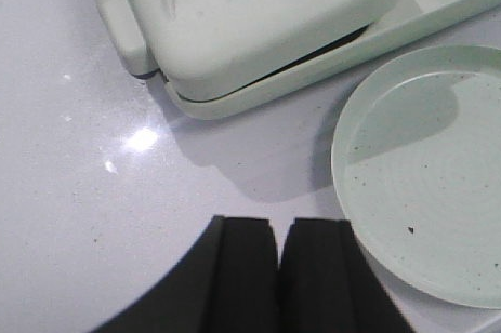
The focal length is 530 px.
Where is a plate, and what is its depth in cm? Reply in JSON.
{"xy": [477, 170], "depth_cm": 36.3}
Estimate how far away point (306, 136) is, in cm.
38.5
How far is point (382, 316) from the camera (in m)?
0.080
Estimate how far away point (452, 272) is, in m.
0.335
